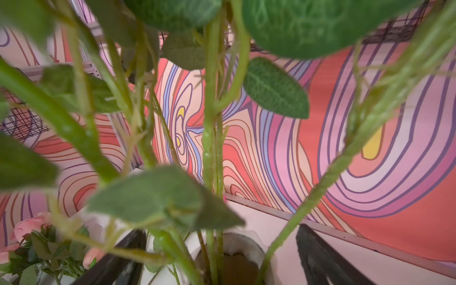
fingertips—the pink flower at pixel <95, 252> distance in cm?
40.8 cm.
